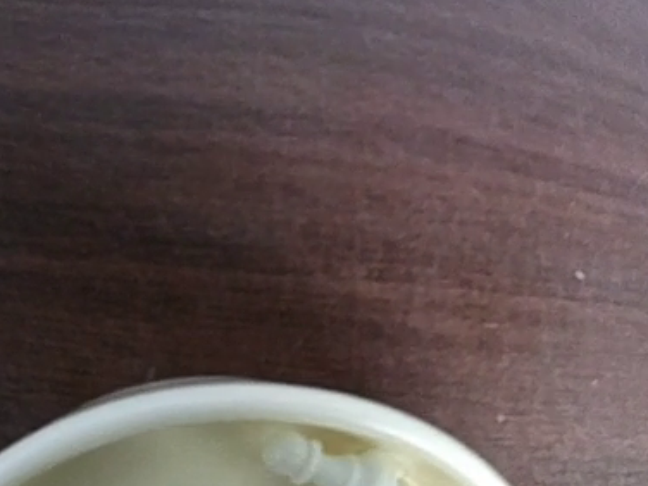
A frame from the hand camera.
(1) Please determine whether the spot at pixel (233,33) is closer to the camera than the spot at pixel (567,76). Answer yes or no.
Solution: yes
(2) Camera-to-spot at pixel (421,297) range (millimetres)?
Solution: 131 millimeters
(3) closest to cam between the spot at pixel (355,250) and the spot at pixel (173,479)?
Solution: the spot at pixel (173,479)
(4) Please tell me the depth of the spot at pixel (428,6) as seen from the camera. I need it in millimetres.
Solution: 145 millimeters
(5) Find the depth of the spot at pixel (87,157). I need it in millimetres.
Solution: 113 millimeters
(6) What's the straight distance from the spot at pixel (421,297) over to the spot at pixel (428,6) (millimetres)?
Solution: 77 millimeters
